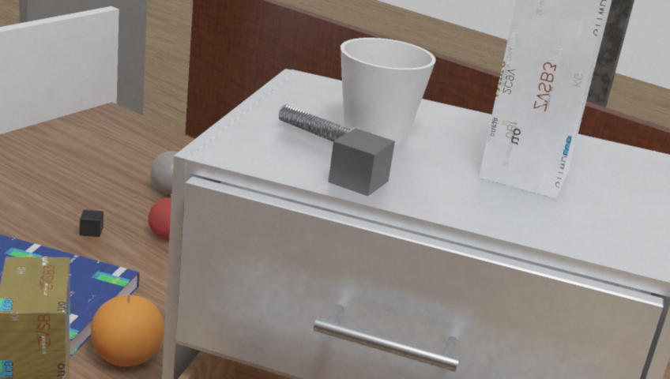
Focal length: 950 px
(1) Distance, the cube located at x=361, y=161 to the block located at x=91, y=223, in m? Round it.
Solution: 0.68 metres
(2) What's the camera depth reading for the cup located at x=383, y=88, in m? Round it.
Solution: 0.81 metres
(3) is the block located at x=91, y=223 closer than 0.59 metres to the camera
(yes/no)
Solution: No
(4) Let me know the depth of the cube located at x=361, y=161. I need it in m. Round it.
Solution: 0.74 metres
